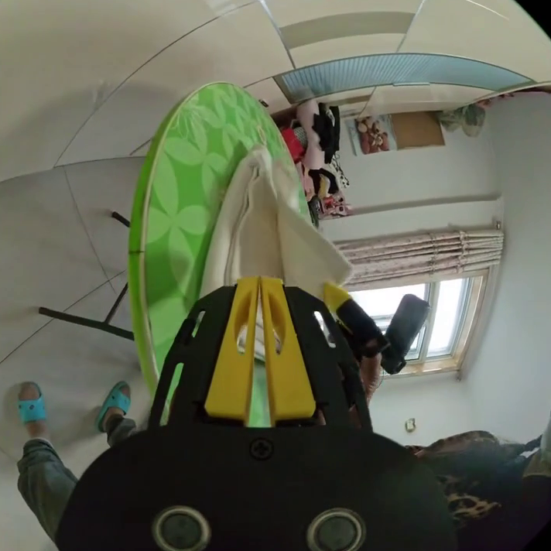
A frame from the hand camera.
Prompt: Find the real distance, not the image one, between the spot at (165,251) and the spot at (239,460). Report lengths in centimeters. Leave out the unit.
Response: 15.8

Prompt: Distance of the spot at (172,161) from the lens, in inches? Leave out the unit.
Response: 6.9

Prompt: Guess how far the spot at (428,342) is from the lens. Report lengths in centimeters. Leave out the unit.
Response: 284.4

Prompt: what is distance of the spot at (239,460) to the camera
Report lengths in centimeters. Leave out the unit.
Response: 4.2

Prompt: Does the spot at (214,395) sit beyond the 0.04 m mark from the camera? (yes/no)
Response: Yes.

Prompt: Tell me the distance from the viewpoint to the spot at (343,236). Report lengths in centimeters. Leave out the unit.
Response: 227.5

